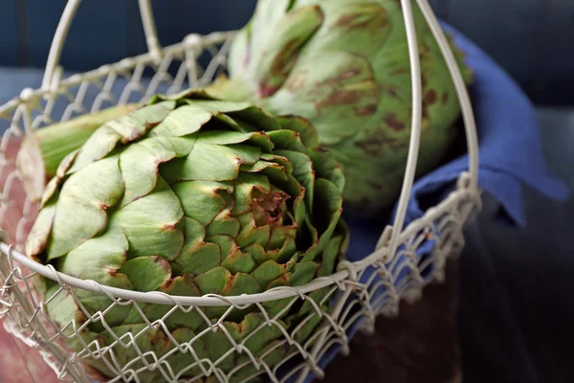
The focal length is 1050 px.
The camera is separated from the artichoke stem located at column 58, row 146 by 40.4 centimeters.
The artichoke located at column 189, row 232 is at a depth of 34.2 centimeters.
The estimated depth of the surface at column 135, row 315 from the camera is 33.7 centimeters.
